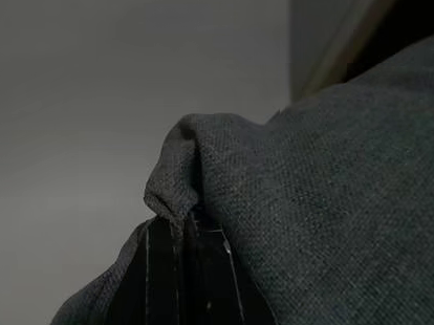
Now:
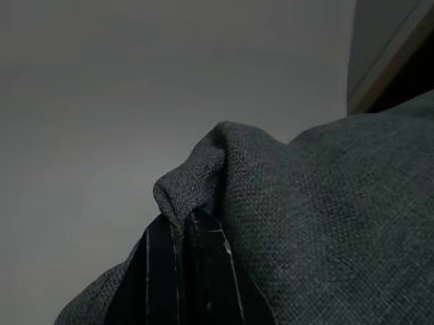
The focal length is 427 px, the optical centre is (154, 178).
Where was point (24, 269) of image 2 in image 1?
out of view
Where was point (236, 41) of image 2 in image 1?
[119, 41]
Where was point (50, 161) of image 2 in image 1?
out of view
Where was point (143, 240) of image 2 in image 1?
on the gripper
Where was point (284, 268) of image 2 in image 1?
on the gripper
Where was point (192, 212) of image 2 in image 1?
on the gripper
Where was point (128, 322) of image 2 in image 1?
on the gripper
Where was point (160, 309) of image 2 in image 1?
on the gripper
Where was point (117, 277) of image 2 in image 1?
on the gripper
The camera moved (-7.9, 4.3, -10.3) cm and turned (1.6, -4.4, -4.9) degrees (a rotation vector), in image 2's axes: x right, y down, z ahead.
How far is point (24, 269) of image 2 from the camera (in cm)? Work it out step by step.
In image 1: out of view, so can't triangulate
Depth ≈ 42.3 cm
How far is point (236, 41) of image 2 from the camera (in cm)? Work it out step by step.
In image 1: (119, 41)
Lens distortion: small
With the camera's turn undone = (119, 41) rotated by (-1.6, 4.4, 4.9) degrees = (163, 53)
Shift in x = 163 - 236 = -73 px
Pixels from centre = 163 - 154 = 9 px
Depth = (focal length × move right - pixels from centre × move ahead) / shift = (427 × (-7.9) - 9 × (-10.3)) / (-73) = (-3373.3 - (-92.7)) / (-73) = -3280.6 / (-73) = 44.9 cm
